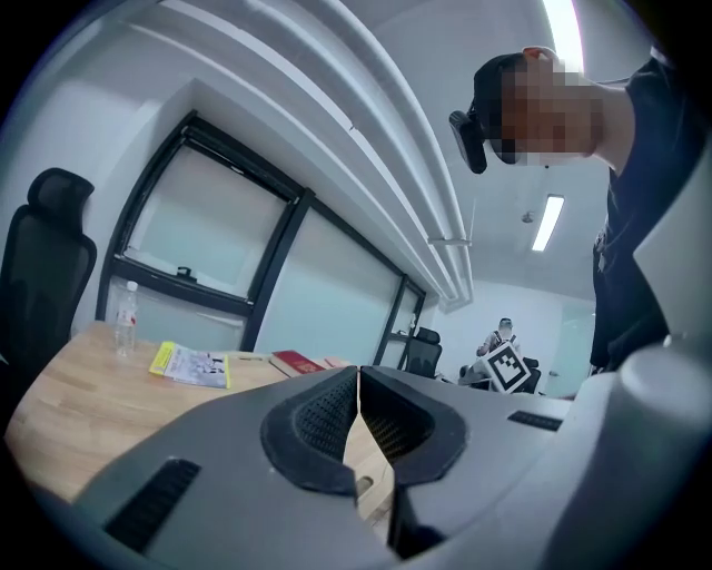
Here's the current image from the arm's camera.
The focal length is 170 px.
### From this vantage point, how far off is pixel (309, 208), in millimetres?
about 1211 mm

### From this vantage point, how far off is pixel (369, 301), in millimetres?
about 1959 mm

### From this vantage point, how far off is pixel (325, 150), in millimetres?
about 852 mm

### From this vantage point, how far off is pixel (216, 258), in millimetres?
about 820 mm

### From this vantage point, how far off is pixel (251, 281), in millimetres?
about 1002 mm

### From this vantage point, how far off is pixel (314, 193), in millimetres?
about 1115 mm

